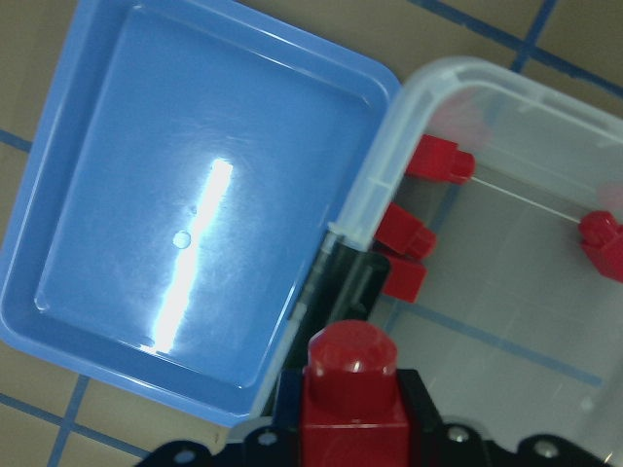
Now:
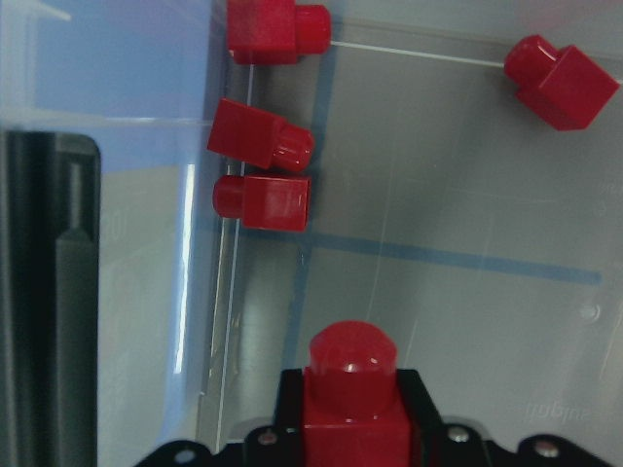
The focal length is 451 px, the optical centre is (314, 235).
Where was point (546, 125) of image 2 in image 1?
[594, 269]
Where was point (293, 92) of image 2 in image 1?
[425, 199]
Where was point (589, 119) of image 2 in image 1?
out of view
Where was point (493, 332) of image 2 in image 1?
[515, 405]
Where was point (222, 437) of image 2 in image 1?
hidden
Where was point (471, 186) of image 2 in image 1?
[530, 297]
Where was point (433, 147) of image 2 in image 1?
[512, 263]
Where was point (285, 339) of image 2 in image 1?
hidden
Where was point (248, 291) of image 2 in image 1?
hidden
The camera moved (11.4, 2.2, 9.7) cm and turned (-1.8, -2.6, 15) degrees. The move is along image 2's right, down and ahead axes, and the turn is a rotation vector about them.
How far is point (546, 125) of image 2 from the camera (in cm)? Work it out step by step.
Same point in image 1: (594, 269)
Lens distortion: small
Without the rotation = (594, 269) rotated by (1.8, 2.6, -15) degrees = (621, 177)
Shift in x = 621 − 546 = 75 px
Pixels from centre = 621 − 314 = 307 px
Depth = (focal length × move right − pixels from centre × move ahead) ÷ shift = (451 × 11.4 − 307 × 9.7) ÷ 75 = (5141.4 − 2977.9) ÷ 75 = 2163.5 ÷ 75 = 28.8 cm
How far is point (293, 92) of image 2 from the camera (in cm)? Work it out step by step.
Same point in image 1: (425, 199)
Lens distortion: small
Without the rotation = (425, 199) rotated by (1.8, 2.6, -15) degrees = (432, 154)
Shift in x = 432 − 293 = 139 px
Pixels from centre = 432 − 314 = 118 px
Depth = (focal length × move right − pixels from centre × move ahead) ÷ shift = (451 × 11.4 − 118 × 9.7) ÷ 139 = (5141.4 − 1144.6) ÷ 139 = 3996.8 ÷ 139 = 28.8 cm
